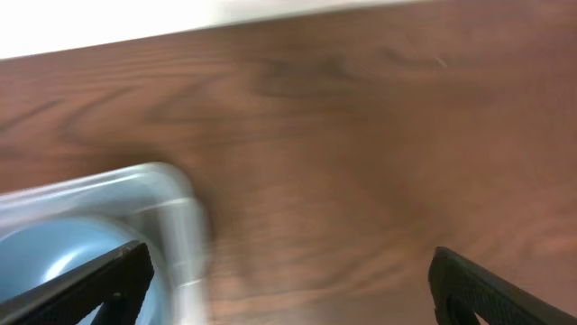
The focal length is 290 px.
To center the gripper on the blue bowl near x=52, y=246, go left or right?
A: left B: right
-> A
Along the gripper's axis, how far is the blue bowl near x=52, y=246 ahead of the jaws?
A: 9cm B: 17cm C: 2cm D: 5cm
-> B
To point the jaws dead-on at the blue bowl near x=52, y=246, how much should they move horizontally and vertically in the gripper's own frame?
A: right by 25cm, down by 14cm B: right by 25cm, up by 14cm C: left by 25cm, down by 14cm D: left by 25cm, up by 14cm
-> C
